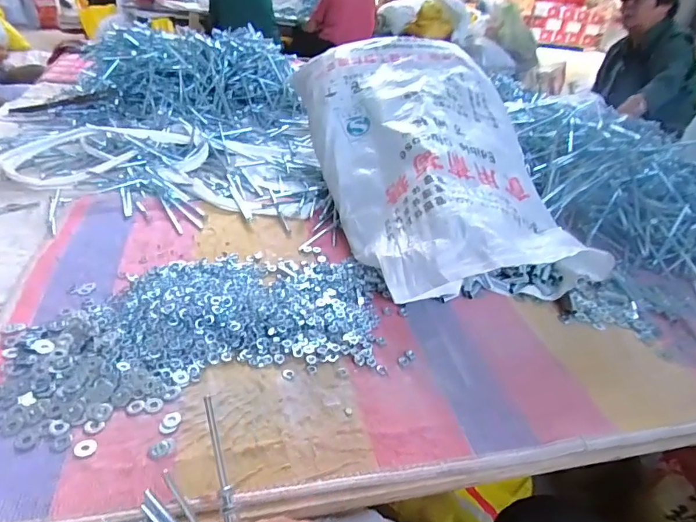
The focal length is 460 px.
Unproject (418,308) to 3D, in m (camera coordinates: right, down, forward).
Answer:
(0.108, 0.073, 0.698)

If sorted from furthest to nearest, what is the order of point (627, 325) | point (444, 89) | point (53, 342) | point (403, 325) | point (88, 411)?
point (444, 89) → point (627, 325) → point (403, 325) → point (53, 342) → point (88, 411)

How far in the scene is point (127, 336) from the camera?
0.56 m

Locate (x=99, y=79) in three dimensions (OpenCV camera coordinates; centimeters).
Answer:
(-67.1, -48.9, 124.2)

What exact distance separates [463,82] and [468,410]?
2.224ft

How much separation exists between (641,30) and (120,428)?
1981 mm

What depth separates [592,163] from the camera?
0.91m

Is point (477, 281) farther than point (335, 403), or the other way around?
point (477, 281)

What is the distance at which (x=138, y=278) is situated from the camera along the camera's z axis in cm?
68.4

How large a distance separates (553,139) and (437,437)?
2.357 ft

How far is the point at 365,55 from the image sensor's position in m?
1.00

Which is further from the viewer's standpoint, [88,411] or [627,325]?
[627,325]

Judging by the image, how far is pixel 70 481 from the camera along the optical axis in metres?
0.42

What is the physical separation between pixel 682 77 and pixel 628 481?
1.35m

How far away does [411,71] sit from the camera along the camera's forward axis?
0.96 m

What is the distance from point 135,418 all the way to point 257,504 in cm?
16.5

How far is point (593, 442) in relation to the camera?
541 millimetres

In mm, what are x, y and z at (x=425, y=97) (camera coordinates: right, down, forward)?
(146, -305, 860)

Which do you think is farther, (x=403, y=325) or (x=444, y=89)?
(x=444, y=89)

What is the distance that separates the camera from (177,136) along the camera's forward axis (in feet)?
3.60

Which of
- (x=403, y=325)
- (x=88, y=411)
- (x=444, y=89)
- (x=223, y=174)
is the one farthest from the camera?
(x=223, y=174)

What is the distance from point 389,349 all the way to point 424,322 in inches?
3.31

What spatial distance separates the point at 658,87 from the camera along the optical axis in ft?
5.04
